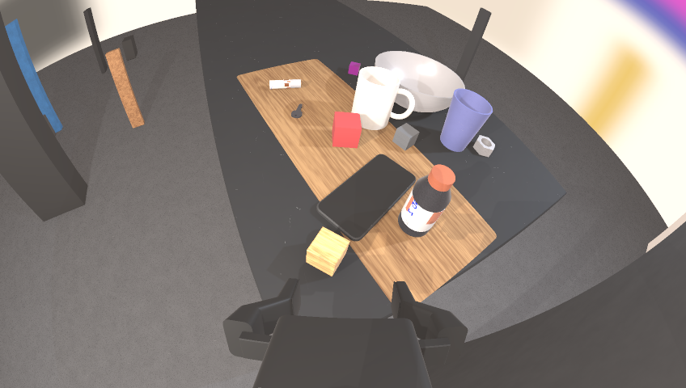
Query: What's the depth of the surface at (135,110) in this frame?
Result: roughly 1.54 metres
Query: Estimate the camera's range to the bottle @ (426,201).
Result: roughly 0.31 metres
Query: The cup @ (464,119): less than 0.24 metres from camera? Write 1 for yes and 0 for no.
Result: 0
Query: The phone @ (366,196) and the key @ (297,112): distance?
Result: roughly 0.22 metres
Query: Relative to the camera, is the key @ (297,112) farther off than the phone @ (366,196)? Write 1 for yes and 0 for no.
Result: 1
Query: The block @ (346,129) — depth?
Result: roughly 0.42 metres
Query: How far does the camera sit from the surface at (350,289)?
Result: roughly 0.31 metres
